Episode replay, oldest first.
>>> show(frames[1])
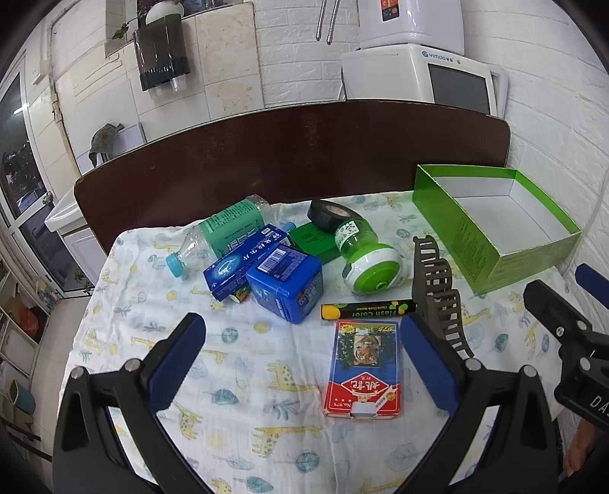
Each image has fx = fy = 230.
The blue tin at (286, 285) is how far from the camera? about 19.5 centimetres
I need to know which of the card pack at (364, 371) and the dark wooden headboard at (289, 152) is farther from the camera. the dark wooden headboard
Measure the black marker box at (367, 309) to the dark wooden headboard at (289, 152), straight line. about 22.2 centimetres
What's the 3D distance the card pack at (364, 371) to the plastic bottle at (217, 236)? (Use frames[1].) about 21.5 centimetres
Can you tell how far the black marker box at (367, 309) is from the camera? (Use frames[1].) about 21.2 centimetres
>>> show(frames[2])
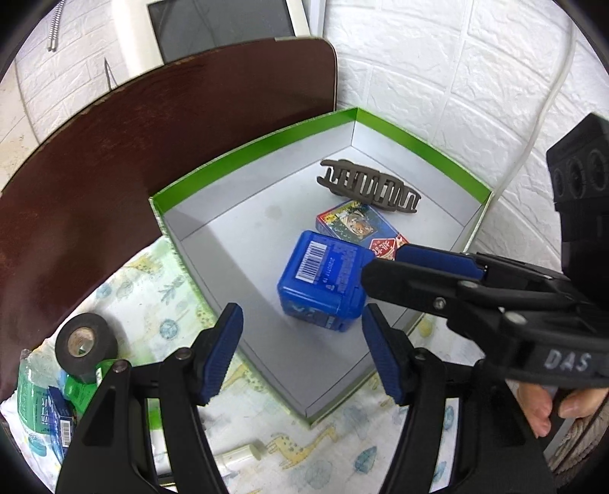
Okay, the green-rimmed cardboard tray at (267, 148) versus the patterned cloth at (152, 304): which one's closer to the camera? the patterned cloth
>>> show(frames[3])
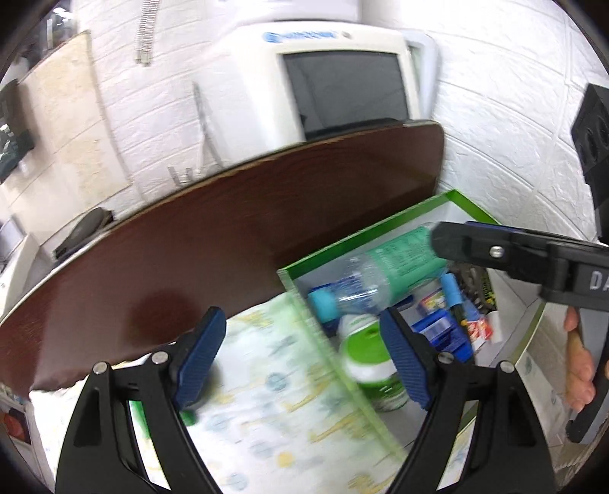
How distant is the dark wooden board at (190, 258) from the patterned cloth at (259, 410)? about 16.2 centimetres
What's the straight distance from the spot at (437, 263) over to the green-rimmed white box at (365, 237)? about 8.6 centimetres
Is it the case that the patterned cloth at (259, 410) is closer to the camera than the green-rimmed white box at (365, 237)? yes
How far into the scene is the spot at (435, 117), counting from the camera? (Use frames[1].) about 27.3 centimetres
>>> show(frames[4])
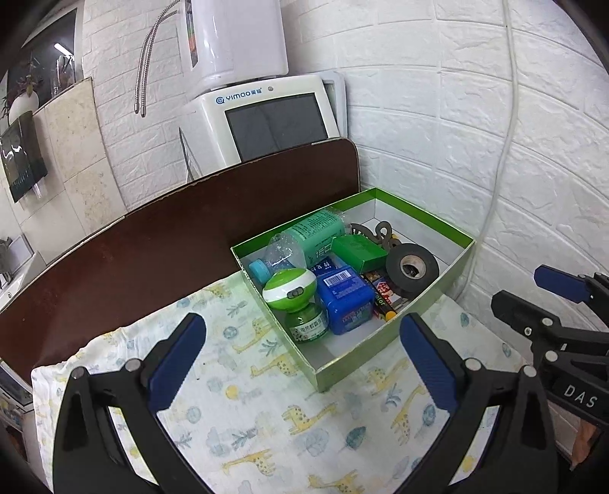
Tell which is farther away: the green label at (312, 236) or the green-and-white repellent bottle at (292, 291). the green label
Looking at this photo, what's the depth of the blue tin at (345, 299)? about 23.7 centimetres
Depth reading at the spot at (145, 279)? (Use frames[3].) about 16.2 centimetres
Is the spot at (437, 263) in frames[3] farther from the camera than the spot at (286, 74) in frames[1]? no
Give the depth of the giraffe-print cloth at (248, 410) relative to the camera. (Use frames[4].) about 19.7 centimetres
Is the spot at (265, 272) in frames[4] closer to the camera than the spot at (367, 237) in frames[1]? no
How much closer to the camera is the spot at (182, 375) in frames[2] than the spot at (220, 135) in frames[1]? 20.5 centimetres
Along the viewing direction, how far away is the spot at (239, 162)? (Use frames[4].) about 30.4 centimetres
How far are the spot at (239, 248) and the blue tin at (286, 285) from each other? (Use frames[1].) about 10.8 centimetres
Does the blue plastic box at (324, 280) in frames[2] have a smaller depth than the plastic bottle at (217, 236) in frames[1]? yes
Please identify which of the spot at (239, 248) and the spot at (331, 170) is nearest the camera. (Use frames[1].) the spot at (239, 248)
